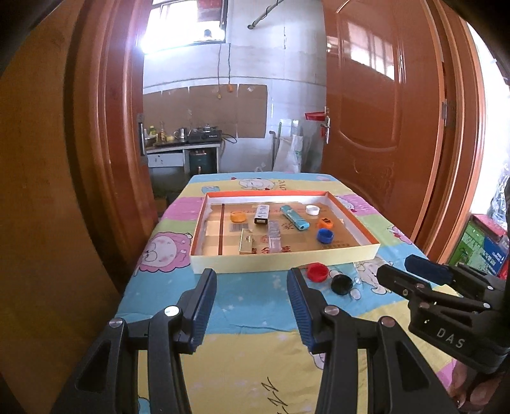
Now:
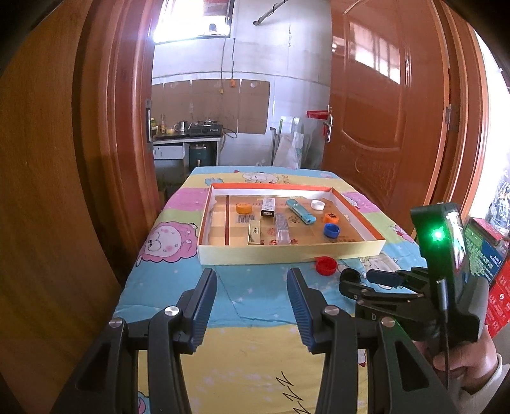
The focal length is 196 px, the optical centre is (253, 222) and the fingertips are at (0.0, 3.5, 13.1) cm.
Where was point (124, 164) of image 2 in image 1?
[117, 177]
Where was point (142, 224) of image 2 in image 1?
[138, 234]
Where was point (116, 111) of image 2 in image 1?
[107, 125]
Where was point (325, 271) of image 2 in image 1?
[317, 278]
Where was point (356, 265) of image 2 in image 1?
[349, 270]
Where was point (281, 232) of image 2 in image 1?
[273, 240]
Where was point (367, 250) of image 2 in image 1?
[361, 254]
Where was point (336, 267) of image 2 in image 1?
[328, 273]
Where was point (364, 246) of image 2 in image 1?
[358, 251]
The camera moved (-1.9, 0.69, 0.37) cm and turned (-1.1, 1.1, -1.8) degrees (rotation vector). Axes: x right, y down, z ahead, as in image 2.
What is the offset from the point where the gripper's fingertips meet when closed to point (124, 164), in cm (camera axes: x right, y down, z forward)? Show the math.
In image 1: (117, 177)
Lens distortion: too large to triangulate
Estimated depth ≈ 23.5 cm
Right of the camera ≈ -19.1 cm
Down from the camera ≈ -8.6 cm
Offset = (right, down, depth) - fingertips = (-19.1, -8.6, 23.5) - (0.0, 3.5, 13.1) = (-19.1, -12.1, 10.4) cm
Between the fingers? no
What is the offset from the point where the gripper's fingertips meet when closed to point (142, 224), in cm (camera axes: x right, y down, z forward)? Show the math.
In image 1: (138, 234)
Lens distortion: too large to triangulate
Estimated depth ≈ 30.6 cm
Right of the camera ≈ -19.6 cm
Down from the camera ≈ 0.4 cm
Offset = (right, down, depth) - fingertips = (-19.6, 0.4, 30.6) - (0.0, 3.5, 13.1) = (-19.6, -3.1, 17.5) cm
Between the fingers? no
